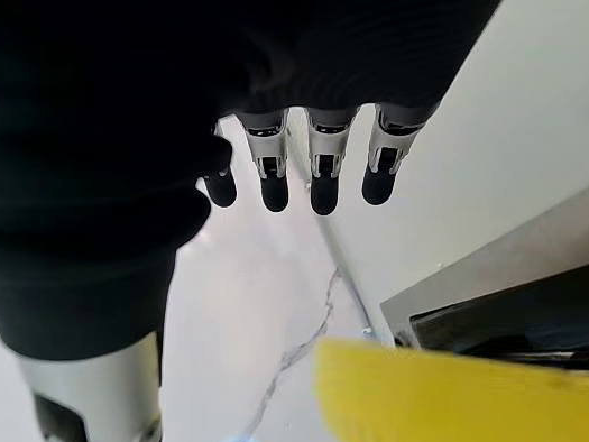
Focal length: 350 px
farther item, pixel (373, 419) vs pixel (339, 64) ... pixel (373, 419)
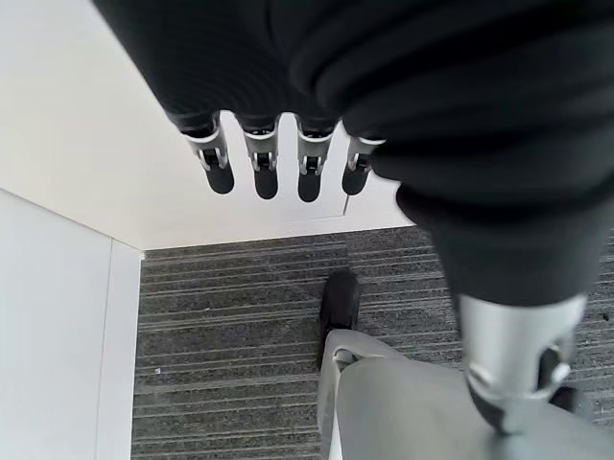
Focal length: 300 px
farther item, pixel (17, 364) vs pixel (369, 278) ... pixel (369, 278)
